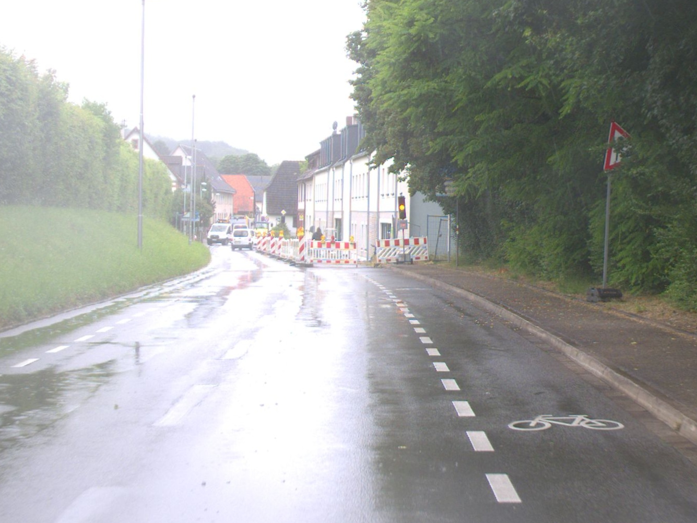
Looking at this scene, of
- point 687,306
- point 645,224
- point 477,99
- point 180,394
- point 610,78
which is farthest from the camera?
point 477,99

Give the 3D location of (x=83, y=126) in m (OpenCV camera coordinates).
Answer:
(-8.40, -4.23, 56.78)

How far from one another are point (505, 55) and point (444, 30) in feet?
9.72

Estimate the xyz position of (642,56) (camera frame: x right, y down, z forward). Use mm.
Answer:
(4110, -2841, 24887)

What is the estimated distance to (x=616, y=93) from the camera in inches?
1008

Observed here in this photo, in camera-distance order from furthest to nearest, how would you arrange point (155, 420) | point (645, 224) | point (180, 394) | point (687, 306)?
1. point (645, 224)
2. point (687, 306)
3. point (180, 394)
4. point (155, 420)

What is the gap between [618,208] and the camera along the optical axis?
3075cm

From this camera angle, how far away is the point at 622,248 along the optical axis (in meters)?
32.0

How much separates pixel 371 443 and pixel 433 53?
1762 centimetres

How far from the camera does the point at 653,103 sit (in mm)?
23904

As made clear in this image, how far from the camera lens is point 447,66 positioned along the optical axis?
29.9 meters

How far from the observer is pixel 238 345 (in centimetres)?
2033

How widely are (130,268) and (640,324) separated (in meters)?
17.7

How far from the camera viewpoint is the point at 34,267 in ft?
103

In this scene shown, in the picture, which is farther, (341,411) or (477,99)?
(477,99)

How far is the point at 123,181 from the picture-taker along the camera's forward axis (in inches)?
2900

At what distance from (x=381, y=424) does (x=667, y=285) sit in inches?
706

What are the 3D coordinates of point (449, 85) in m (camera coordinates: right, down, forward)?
(1.86, -3.23, 32.99)

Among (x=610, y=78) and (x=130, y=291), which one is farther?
(x=130, y=291)

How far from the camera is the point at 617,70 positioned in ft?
86.1

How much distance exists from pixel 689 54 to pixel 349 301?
52.5m

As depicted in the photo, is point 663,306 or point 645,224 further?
point 645,224

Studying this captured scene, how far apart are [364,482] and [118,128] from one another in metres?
61.9
